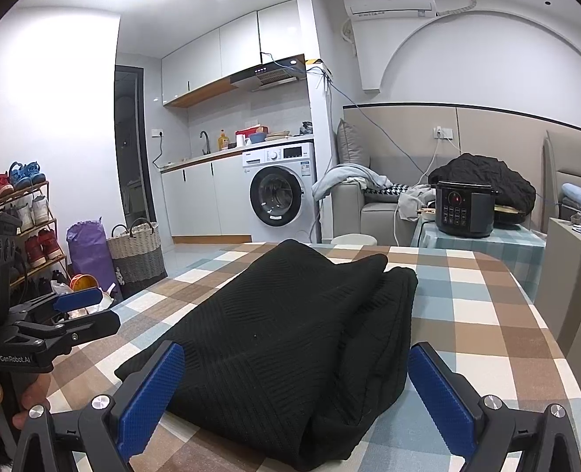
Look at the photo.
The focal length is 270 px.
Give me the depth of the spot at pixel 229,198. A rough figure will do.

The camera is 265 cm from the spot at pixel 229,198.

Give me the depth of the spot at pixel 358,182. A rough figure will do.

The camera is 183 cm from the spot at pixel 358,182.

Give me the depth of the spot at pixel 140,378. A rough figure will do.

The camera is 7 cm from the spot at pixel 140,378.

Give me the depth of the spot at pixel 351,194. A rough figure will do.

The camera is 184 cm from the spot at pixel 351,194.

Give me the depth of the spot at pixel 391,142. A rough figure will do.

The camera is 239 cm from the spot at pixel 391,142.

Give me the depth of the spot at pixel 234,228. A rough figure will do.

The camera is 271 cm from the spot at pixel 234,228.

